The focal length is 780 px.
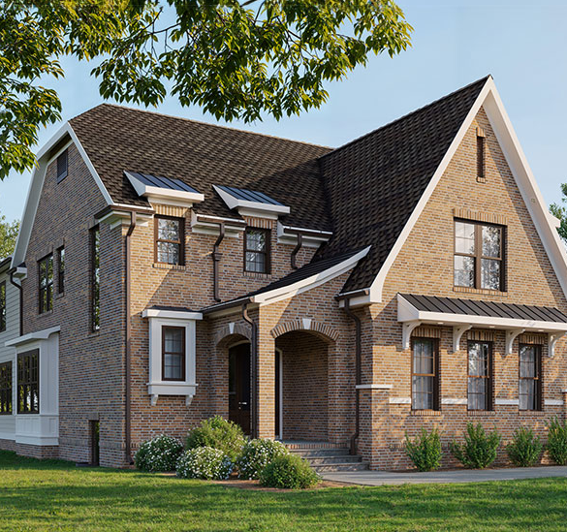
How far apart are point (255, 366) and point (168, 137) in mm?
8841

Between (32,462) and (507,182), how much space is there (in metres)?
15.3

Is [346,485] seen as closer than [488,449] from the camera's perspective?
Yes

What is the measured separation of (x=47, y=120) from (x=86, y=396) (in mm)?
11463

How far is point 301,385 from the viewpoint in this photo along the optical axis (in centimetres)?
2050

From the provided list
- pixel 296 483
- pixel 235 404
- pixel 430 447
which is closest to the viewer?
pixel 296 483

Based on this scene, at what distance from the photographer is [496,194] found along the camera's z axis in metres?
20.7

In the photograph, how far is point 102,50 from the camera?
37.2 feet

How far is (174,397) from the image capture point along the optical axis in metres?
19.6

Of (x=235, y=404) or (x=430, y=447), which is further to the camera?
(x=235, y=404)

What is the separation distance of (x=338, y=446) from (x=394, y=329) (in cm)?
309

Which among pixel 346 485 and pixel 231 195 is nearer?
pixel 346 485

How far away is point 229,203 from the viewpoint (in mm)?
21074

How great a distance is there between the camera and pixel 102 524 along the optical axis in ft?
33.3

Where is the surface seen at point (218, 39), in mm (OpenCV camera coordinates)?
(-824, -2886, 10091)

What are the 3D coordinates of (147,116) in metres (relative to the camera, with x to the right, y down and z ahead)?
(-4.16, -4.58, 24.32)

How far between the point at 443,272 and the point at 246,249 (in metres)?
5.44

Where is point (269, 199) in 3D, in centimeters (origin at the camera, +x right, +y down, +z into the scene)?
(-38, -189, 2221)

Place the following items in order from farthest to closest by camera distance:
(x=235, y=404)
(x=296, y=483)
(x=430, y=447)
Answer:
(x=235, y=404) → (x=430, y=447) → (x=296, y=483)

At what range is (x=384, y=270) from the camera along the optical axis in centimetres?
1832

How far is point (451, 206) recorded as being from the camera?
19.9 m

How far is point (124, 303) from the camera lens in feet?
63.9

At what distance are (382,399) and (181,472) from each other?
5.01 m
